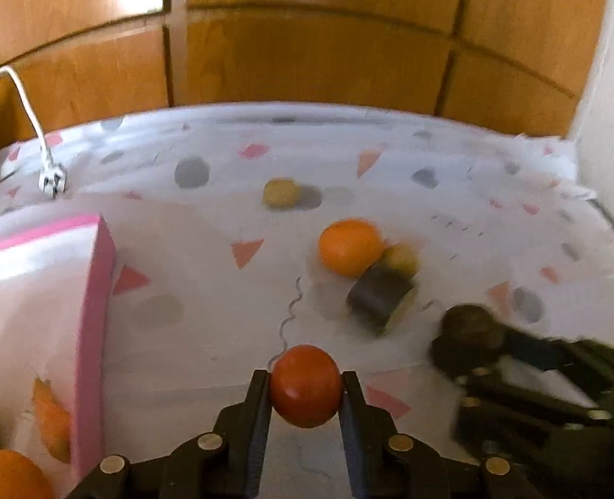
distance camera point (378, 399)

0.143 meters

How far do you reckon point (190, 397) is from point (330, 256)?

0.114 meters

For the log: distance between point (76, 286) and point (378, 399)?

0.190 meters

